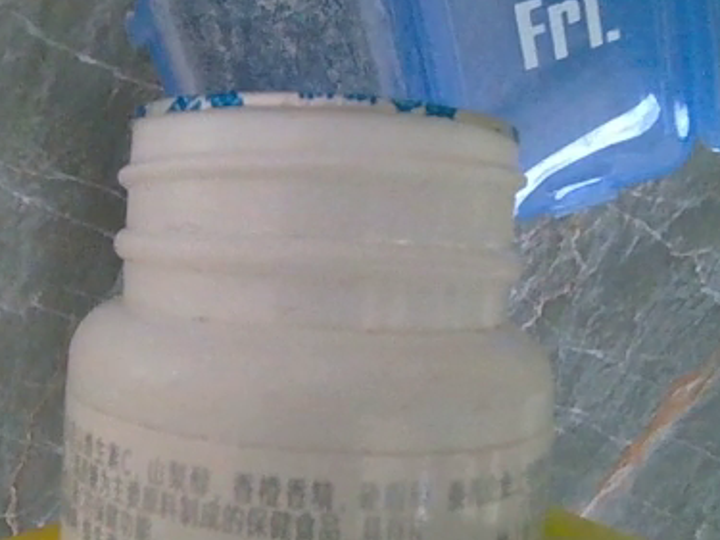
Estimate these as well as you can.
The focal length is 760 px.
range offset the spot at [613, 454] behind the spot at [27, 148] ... 0.038 metres.
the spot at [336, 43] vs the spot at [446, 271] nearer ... The spot at [446, 271].
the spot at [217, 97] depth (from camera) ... 0.058 metres.
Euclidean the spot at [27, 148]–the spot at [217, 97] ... 0.053 metres.
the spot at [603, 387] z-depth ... 0.131 metres.
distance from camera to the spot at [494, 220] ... 0.065 metres.
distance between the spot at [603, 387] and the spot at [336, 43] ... 0.078 metres.
